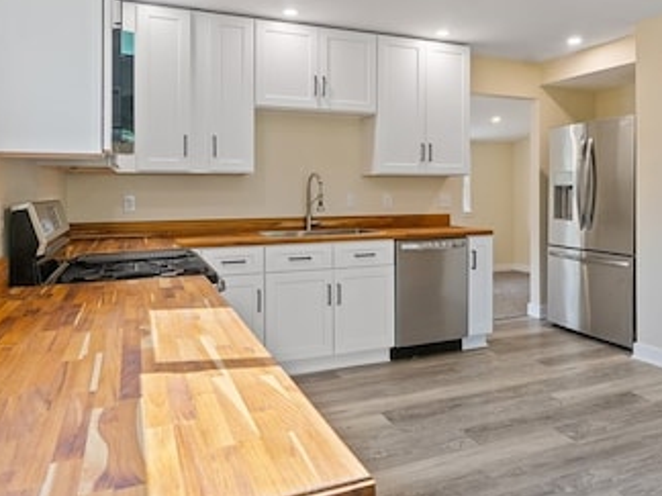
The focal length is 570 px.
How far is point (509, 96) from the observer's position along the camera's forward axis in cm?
515

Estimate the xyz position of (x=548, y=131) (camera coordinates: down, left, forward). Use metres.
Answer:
(-1.13, -2.11, 5.24)

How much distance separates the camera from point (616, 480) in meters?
2.40

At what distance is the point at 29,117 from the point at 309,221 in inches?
109

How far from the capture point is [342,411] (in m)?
3.27

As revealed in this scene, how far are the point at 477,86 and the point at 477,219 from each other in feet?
13.8

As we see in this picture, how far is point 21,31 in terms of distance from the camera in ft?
5.79

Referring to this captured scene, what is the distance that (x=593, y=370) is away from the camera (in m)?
3.83

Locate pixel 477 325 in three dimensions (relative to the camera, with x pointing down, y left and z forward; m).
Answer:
(0.59, -1.16, 4.43)

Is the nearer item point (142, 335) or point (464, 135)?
point (142, 335)

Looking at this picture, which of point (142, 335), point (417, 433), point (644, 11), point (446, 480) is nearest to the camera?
point (142, 335)

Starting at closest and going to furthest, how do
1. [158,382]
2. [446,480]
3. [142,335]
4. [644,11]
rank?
1. [158,382]
2. [142,335]
3. [446,480]
4. [644,11]

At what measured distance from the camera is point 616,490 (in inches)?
91.3

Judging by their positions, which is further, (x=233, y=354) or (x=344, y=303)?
(x=344, y=303)

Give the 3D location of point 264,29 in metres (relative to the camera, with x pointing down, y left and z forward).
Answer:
(-1.58, 0.46, 4.00)

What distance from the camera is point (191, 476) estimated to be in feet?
2.49

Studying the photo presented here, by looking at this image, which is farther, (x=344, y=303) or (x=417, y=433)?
(x=344, y=303)

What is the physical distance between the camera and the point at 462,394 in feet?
11.3

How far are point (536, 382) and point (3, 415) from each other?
328 cm

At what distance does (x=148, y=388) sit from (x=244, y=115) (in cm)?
316

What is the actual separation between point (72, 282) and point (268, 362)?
1362 mm

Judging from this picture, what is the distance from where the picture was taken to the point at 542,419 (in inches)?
120

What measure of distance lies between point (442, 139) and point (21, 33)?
3.39 meters
